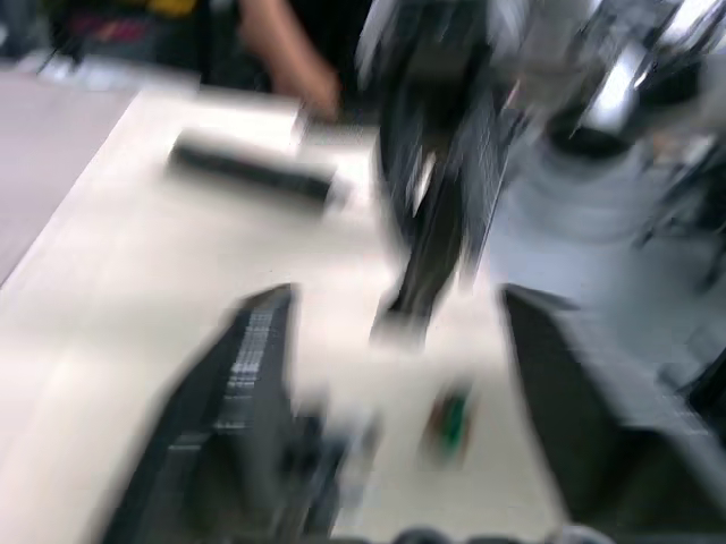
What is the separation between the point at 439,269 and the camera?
0.434ft

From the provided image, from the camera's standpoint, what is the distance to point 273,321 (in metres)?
0.077

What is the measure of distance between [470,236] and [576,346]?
6.3cm

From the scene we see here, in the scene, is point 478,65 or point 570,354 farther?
point 478,65

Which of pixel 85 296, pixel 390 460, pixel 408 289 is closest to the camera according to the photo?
pixel 408 289

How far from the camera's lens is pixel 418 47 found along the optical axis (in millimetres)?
141

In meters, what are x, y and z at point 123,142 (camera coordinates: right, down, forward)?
(-0.282, -0.153, 0.522)

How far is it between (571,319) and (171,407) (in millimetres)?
65

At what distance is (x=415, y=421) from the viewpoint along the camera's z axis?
0.279 metres

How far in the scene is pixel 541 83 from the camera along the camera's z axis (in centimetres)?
14.7

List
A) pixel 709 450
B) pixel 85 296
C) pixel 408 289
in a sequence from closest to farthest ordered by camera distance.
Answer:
pixel 709 450
pixel 408 289
pixel 85 296

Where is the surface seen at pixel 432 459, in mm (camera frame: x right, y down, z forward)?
(42, 111, 260)

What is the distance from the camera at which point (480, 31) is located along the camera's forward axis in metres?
0.139

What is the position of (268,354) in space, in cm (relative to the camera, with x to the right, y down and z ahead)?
(-1.5, 1.3, 7.1)

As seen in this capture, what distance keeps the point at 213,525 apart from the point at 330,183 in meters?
0.398

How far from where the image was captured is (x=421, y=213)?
13.2 centimetres

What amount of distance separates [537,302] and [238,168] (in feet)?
1.349

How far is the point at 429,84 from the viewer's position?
14.2cm

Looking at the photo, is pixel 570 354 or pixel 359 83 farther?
pixel 359 83

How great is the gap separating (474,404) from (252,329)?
251mm

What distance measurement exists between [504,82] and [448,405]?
203mm

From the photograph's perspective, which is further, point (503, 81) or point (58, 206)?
point (58, 206)

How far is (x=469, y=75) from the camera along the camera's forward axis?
14.1 centimetres
